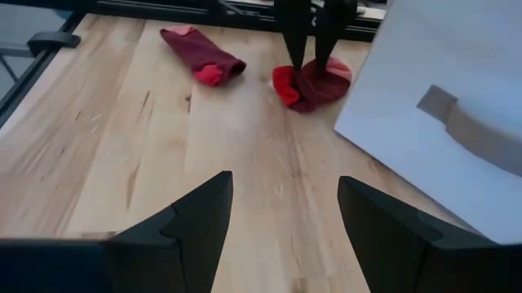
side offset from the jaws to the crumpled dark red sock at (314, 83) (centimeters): right by 6
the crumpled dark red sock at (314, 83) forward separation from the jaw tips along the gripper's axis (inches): 11
